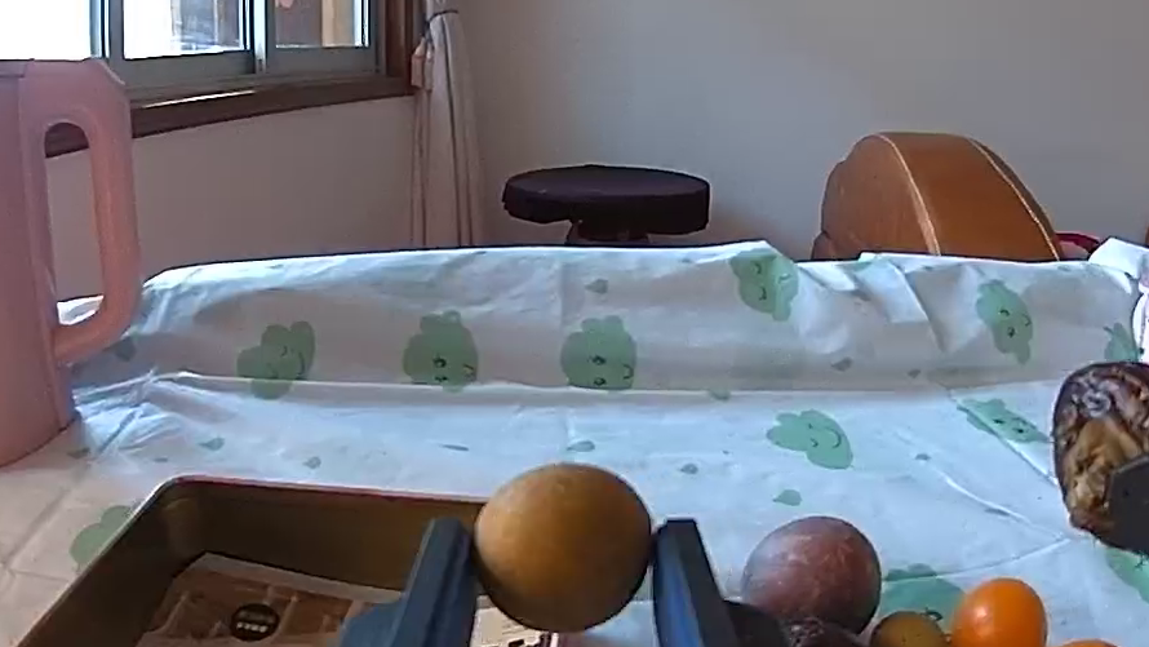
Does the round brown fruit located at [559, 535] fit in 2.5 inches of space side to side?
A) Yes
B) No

A

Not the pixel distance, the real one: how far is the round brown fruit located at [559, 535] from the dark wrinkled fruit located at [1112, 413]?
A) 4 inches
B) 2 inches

A

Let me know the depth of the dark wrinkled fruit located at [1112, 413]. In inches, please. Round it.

5 inches

